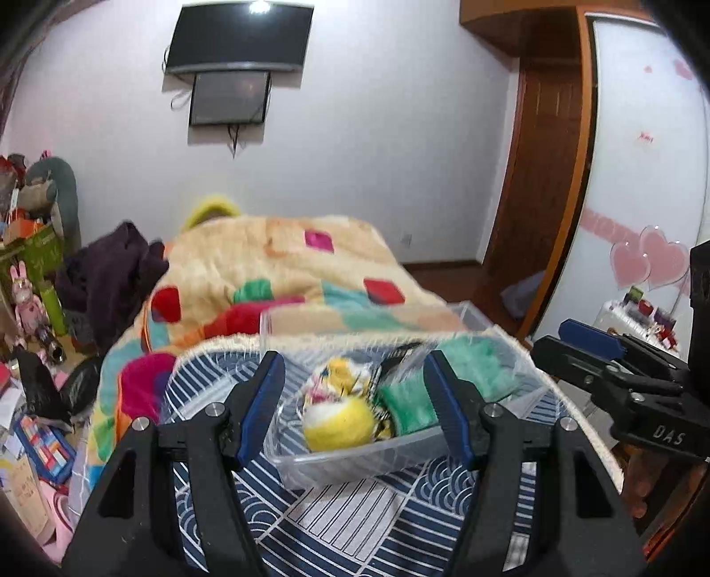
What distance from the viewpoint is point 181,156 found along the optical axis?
107.8 cm

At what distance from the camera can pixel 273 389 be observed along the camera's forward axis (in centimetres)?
10.1

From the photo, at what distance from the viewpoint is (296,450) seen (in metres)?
0.205

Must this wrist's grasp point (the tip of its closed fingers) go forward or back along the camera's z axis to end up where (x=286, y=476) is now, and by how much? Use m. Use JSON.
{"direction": "forward", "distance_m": 0.023}

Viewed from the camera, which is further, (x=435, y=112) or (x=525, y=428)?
(x=435, y=112)

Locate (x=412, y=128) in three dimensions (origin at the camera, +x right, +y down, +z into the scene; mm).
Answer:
(363, -1017, 1518)

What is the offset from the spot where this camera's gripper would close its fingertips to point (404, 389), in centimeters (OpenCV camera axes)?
(4.0, 4.8, 7.7)

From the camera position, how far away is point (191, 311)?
1.730 ft

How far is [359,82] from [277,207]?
0.879m

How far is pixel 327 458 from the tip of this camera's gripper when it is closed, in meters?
0.071

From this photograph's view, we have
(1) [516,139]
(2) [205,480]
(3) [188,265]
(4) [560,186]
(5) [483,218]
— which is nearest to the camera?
(2) [205,480]

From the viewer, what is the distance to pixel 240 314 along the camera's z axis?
1.520 ft

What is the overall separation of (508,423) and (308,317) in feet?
0.791

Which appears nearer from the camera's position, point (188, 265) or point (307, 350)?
point (307, 350)

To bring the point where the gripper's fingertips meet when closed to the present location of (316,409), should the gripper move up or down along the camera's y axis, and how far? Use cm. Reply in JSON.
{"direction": "down", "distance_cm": 4.3}

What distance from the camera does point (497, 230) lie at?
2.084 meters

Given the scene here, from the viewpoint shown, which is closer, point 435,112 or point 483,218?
point 435,112

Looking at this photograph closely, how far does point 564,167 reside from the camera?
4.500 feet

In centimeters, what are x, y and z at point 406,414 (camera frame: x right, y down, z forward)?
(3.9, 10.0, 19.4)

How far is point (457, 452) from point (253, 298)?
0.550 m

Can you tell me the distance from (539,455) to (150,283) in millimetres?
727

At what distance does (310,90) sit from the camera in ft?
3.874

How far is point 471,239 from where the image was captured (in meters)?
2.237

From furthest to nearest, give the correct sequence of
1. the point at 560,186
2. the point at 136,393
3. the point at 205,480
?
the point at 560,186 > the point at 136,393 > the point at 205,480

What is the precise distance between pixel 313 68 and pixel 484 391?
160.3 centimetres

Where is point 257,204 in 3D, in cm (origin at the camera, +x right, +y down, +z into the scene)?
(-54.8, -45.5, 139.8)

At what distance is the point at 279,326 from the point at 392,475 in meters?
0.184
